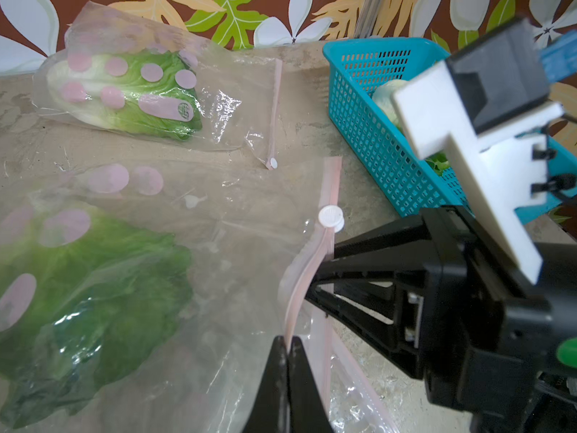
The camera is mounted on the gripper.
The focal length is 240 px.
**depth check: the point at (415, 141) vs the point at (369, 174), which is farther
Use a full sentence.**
Of the point at (415, 141) and the point at (369, 174), the more distant from the viewpoint is the point at (369, 174).

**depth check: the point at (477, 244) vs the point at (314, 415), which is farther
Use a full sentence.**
Of the point at (477, 244) and the point at (314, 415), the more distant from the viewpoint is the point at (477, 244).

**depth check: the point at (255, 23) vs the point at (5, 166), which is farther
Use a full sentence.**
Of the point at (255, 23) and the point at (5, 166), the more distant from the viewpoint is the point at (255, 23).

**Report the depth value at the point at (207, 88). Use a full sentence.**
The scene depth at the point at (207, 88) is 332 millimetres.

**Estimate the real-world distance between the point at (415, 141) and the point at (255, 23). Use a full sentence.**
The Euclidean distance from the point at (415, 141) to the point at (255, 23) measures 608 millimetres.

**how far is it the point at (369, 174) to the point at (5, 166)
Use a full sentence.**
Measured in 3D, the distance from the point at (369, 174) to the point at (5, 166) is 500 millimetres.

